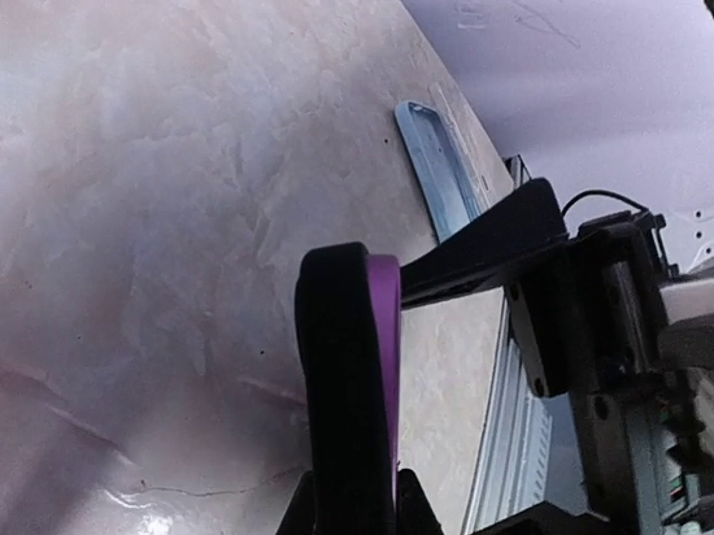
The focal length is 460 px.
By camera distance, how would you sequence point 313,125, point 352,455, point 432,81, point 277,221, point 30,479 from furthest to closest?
point 432,81 → point 313,125 → point 277,221 → point 30,479 → point 352,455

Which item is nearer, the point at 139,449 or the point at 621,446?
the point at 621,446

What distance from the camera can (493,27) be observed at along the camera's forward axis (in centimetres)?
49.6

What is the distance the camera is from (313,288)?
67mm

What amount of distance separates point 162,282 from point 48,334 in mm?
47

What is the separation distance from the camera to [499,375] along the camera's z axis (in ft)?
1.156

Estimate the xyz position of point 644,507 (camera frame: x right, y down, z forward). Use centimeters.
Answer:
(8.2, 6.8, 10.0)

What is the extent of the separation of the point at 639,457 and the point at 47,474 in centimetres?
16.8

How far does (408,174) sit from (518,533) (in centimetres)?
25.1

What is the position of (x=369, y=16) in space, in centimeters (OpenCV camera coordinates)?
(1.2, -22.0, 36.2)

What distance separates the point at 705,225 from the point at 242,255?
1.323ft

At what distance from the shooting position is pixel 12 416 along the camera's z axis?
0.329ft

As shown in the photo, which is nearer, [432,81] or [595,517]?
[595,517]

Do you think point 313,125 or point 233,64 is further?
point 313,125

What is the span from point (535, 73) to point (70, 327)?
57.0cm

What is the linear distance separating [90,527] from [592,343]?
160mm

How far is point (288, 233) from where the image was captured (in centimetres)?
21.2

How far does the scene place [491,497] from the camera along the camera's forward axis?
29.3 centimetres

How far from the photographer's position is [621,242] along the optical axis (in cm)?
11.9

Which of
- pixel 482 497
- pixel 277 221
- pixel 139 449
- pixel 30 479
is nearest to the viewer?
pixel 30 479

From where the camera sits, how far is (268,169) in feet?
0.699

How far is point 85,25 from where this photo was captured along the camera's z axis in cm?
14.8

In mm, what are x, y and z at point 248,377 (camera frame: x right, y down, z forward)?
(-42, 43, 172)
